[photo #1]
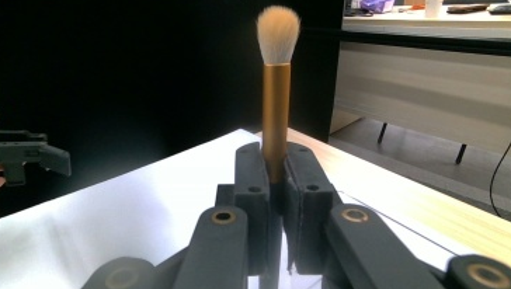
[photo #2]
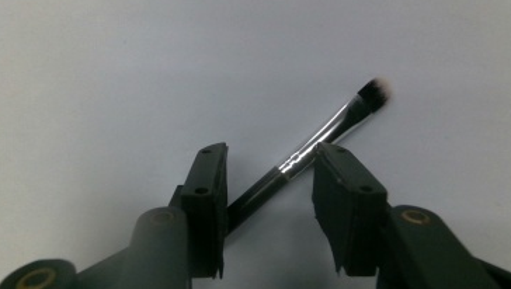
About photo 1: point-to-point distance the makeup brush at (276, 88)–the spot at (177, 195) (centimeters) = 38.1
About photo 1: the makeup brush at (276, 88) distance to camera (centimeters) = 8.7
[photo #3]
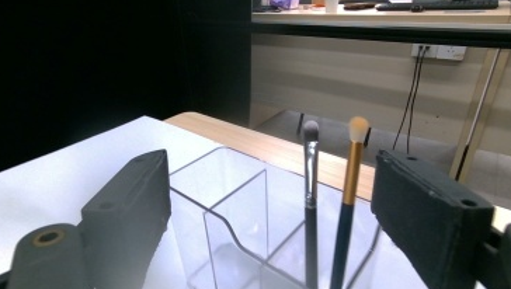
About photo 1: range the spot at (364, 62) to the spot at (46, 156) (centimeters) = 153.0
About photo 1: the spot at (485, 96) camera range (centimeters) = 121.1
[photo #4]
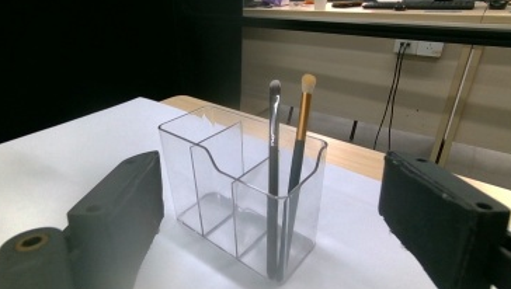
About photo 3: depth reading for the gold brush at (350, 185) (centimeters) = 17.1
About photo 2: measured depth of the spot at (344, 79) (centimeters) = 12.0
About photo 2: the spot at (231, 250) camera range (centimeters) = 10.8
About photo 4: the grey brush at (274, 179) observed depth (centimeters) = 23.8
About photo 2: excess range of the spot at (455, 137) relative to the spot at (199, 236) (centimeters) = 4.9
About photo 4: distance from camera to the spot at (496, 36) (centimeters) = 80.2
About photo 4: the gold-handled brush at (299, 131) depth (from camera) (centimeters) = 22.6
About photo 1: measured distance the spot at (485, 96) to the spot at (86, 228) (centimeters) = 141.6
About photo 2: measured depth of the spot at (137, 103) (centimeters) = 11.7
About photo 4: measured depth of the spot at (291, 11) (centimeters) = 146.0
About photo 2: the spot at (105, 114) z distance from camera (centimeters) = 11.6
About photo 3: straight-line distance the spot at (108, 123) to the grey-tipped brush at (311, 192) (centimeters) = 134.9
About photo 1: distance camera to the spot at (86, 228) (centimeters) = 38.9
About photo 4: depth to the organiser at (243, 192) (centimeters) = 20.9
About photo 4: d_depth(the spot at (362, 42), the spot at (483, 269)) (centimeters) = 128.7
